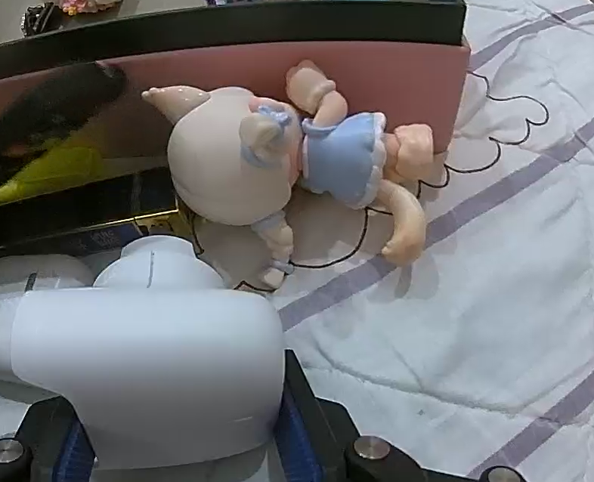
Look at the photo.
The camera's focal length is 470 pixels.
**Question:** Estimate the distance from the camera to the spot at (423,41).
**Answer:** ~124 millimetres.

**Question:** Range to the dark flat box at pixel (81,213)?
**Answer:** ~141 millimetres.

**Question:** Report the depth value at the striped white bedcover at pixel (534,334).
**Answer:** ~125 millimetres.

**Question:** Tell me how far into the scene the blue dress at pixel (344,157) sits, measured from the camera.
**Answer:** ~124 millimetres.

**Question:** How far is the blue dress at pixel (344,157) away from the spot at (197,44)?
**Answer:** ~54 millimetres.

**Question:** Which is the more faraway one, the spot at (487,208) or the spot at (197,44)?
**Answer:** The spot at (487,208).

